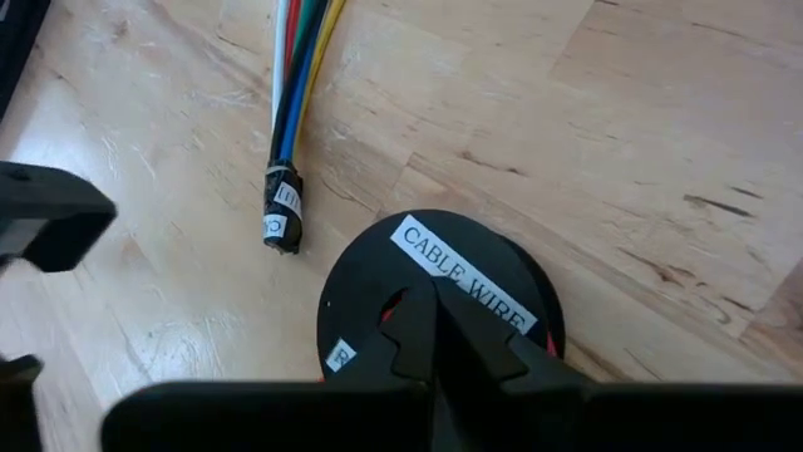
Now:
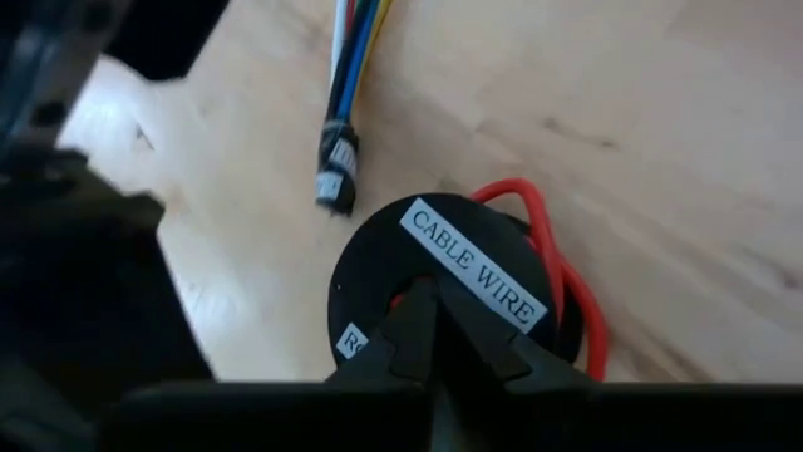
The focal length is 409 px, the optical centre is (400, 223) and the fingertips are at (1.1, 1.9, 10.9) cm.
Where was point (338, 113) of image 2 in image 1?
[280, 157]
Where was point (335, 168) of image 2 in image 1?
[280, 209]
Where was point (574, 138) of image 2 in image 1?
[487, 167]
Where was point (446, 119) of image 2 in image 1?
[378, 156]
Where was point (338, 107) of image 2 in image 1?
[280, 151]
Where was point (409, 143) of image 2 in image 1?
[347, 181]
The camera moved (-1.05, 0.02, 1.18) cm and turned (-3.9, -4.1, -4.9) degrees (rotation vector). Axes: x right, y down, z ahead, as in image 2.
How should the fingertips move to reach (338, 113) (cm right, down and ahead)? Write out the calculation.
Match in image 1: (280, 157)
Lens distortion: small
Corrected for the turn = (280, 157) rotated by (3.9, 4.1, 4.9) degrees = (317, 121)
Shift in x = 317 - 338 = -21 px
Pixels from centre = 317 - 400 = -83 px
Depth = (focal length * move right - pixels from centre * move ahead) / shift = (409 * (-1.05) - (-83) * 1.18) / (-21) = (-429.45 - (-97.94)) / (-21) = -331.51 / (-21) = 15.8 cm
Right of the camera = (x - centre x) * depth / focal length = (338 - 400) * 15.8 / 409 = -2.4 cm
Down from the camera = (y - centre y) * depth / focal length = (113 - 223) * 15.8 / 409 = -4.2 cm
From the fingertips = (right, down, depth) - fingertips = (-2.4, -4.2, 15.8) - (1.1, 1.9, 10.9) = (-3.5, -6.1, 4.9) cm
Between the fingers? no
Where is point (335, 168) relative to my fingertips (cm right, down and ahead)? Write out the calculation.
Match in image 1: (280, 209)
Lens distortion: small
Corrected for the turn = (280, 209) rotated by (3.9, 4.1, 4.9) degrees = (313, 173)
Shift in x = 313 - 335 = -22 px
Pixels from centre = 313 - 400 = -87 px
Depth = (focal length * move right - pixels from centre * move ahead) / shift = (409 * (-1.05) - (-87) * 1.18) / (-22) = (-429.45 - (-102.66)) / (-22) = -326.79 / (-22) = 14.9 cm
Right of the camera = (x - centre x) * depth / focal length = (335 - 400) * 14.9 / 409 = -2.4 cm
Down from the camera = (y - centre y) * depth / focal length = (168 - 223) * 14.9 / 409 = -2.0 cm
From the fingertips = (right, down, depth) - fingertips = (-2.4, -2.0, 14.9) - (1.1, 1.9, 10.9) = (-3.5, -3.9, 4.0) cm
Between the fingers? no
